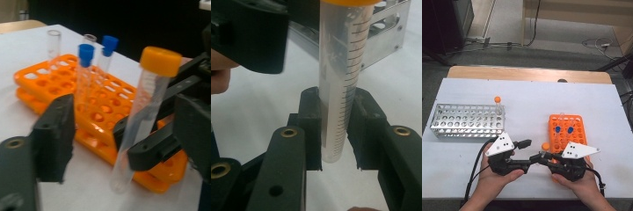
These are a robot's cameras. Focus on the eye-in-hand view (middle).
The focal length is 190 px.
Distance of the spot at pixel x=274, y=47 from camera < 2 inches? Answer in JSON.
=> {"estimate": false}
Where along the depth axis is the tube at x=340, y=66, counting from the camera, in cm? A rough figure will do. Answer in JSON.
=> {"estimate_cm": 6}
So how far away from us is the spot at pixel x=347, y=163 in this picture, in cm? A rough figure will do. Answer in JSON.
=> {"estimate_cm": 19}
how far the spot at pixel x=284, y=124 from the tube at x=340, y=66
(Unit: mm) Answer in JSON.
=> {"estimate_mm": 179}
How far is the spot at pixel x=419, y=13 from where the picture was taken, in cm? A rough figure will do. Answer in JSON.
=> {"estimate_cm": 37}
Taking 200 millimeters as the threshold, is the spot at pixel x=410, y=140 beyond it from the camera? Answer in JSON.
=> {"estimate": false}
